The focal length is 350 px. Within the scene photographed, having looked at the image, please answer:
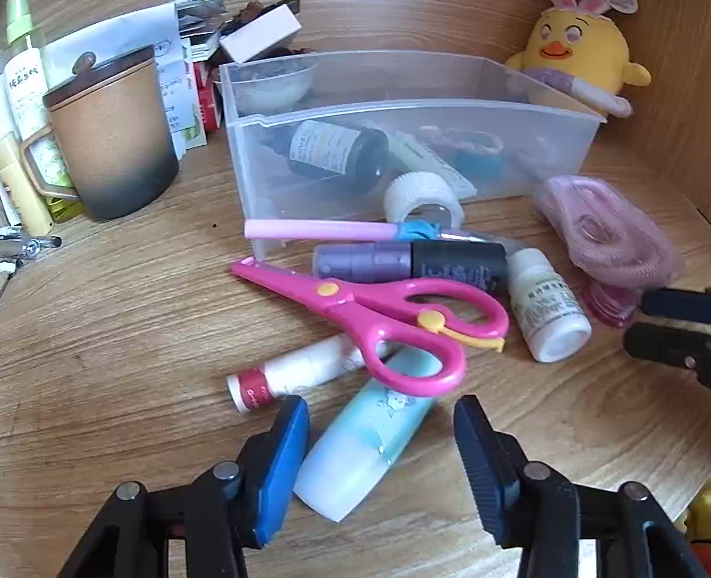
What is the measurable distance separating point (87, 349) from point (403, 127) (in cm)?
19.7

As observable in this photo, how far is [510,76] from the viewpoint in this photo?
263 mm

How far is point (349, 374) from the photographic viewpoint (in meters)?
0.14

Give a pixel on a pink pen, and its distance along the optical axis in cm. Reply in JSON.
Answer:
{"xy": [325, 228], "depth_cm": 16.1}

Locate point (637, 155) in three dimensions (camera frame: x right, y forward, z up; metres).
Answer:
(0.386, 0.344, 0.200)

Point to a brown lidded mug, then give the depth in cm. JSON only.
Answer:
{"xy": [110, 136], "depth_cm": 16.9}

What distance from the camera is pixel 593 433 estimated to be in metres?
0.11

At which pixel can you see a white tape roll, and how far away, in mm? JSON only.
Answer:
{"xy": [423, 199], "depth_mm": 163}

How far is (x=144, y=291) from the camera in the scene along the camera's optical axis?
168 mm

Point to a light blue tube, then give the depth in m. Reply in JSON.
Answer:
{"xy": [365, 442], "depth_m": 0.105}

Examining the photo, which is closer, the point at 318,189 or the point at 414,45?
the point at 318,189

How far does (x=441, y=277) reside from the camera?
5.83 inches

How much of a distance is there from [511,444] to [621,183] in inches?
13.39

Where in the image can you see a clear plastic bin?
(292, 187)

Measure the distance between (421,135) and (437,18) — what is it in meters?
0.33

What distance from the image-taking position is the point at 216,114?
0.920ft

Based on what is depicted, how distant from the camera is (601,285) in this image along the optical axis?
15.2 centimetres

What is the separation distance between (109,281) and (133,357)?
0.218 feet

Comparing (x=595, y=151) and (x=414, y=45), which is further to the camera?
(x=414, y=45)

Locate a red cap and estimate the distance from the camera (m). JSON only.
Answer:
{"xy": [253, 389], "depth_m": 0.118}

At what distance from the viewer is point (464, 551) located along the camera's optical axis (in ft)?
0.29

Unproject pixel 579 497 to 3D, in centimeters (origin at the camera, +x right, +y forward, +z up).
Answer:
(5.3, 6.0, -4.9)

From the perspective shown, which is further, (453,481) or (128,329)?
(128,329)
